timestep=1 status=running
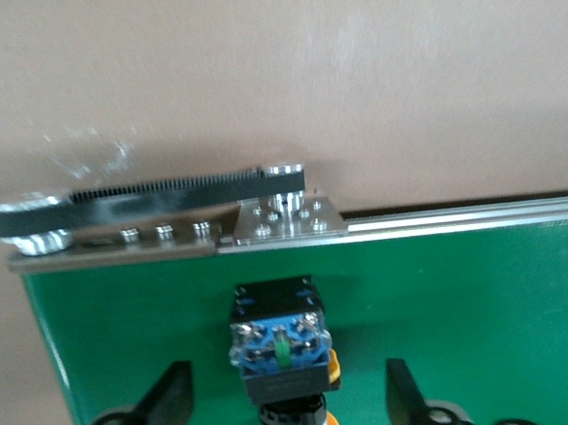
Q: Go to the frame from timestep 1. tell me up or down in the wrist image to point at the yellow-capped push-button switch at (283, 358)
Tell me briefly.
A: In the picture, up.
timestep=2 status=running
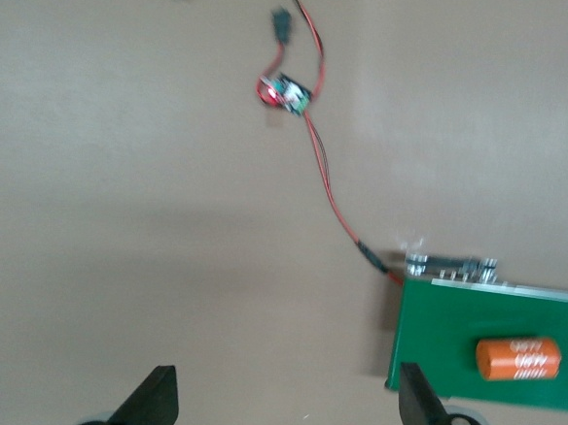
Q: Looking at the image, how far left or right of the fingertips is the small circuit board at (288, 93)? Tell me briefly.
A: Probably 0.9 inches left.
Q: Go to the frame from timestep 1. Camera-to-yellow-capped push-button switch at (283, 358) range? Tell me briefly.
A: That's 5.5 inches.
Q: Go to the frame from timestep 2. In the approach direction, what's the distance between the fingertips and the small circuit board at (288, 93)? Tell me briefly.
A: 13.3 inches ahead.
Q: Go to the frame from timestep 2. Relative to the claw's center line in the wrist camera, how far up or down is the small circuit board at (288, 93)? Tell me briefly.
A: Approximately 8.2 inches up.
